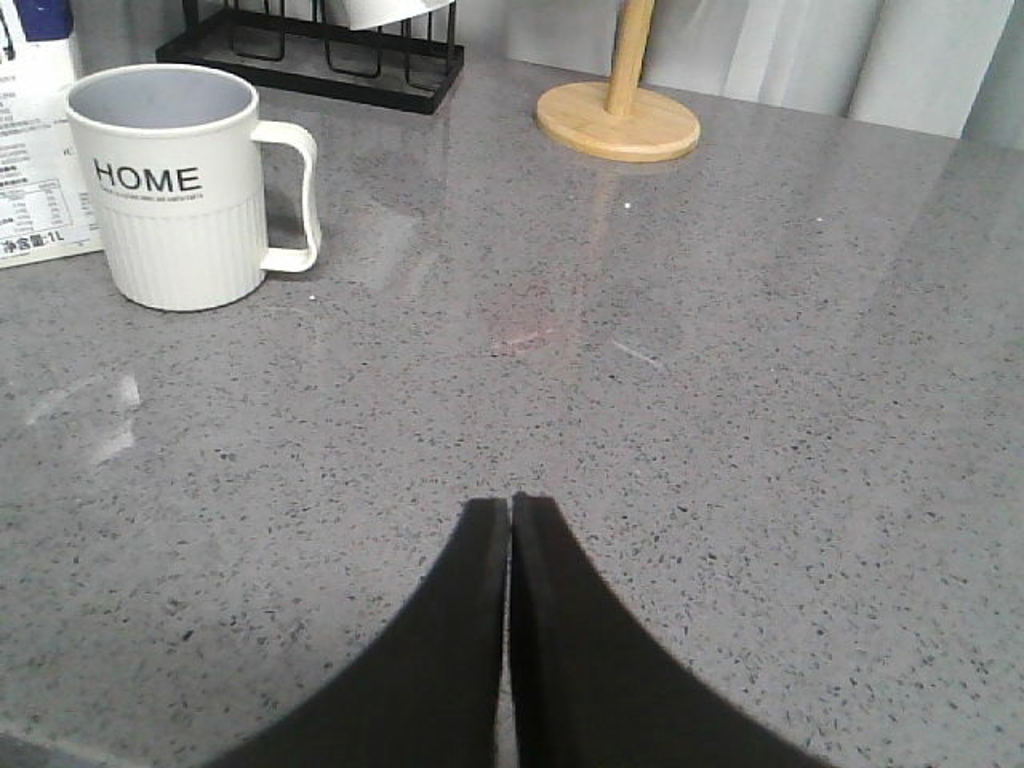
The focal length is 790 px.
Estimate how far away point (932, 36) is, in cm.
66.9
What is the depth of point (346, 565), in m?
0.288
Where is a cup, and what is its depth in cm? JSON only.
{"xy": [168, 135], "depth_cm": 33.8}
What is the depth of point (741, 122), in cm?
68.7
